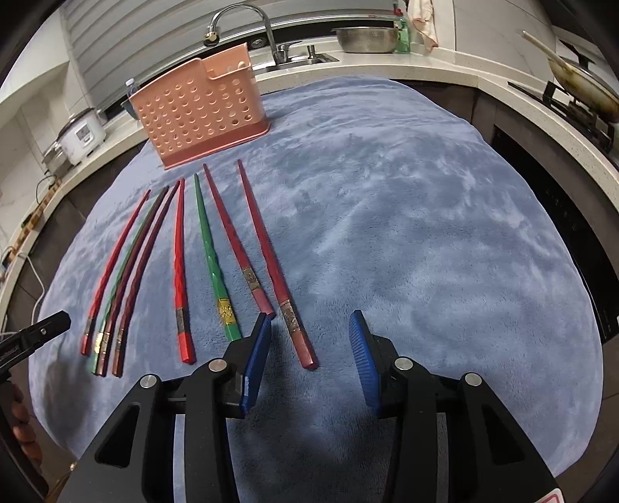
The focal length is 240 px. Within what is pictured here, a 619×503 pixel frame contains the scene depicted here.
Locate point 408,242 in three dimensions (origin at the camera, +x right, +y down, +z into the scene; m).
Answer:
(0.062, -0.012, 0.145)

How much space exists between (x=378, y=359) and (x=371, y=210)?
0.114 m

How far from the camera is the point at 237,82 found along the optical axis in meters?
0.234

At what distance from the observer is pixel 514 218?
0.139m

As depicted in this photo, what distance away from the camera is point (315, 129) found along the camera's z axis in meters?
0.263

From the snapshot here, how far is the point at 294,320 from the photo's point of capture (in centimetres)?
12.8

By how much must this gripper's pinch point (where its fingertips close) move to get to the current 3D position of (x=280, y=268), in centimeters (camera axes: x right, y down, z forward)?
(-2.1, -3.1, 2.6)

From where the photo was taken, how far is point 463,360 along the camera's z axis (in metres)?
0.098

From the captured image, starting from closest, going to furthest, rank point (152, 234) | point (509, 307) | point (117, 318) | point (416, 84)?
point (509, 307) → point (117, 318) → point (152, 234) → point (416, 84)

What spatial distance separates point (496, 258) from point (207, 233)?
219 mm

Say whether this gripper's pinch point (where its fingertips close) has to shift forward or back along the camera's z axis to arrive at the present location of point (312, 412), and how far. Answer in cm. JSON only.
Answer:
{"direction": "back", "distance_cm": 2.9}

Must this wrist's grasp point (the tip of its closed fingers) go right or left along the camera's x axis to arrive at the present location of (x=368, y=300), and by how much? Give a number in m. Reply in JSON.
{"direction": "right", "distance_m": 0.030}

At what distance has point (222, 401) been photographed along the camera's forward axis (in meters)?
0.063

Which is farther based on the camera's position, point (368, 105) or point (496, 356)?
point (368, 105)

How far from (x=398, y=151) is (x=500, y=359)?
0.197m

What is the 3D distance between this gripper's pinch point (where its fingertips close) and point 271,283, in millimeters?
40

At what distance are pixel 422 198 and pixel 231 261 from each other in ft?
0.491

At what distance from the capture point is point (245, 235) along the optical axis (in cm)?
18.0

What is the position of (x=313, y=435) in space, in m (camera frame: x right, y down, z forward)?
(0.001, 0.084, 0.093)

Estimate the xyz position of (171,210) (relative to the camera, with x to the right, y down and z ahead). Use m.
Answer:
(-0.154, -0.055, 0.229)

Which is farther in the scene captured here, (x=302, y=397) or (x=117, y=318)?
(x=117, y=318)

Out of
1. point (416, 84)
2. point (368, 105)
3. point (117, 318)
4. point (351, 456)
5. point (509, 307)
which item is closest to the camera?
point (351, 456)

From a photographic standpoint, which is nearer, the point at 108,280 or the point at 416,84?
the point at 108,280

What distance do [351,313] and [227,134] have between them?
295mm

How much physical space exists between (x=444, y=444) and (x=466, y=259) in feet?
0.359

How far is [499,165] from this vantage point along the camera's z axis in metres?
0.176

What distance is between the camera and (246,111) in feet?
0.878
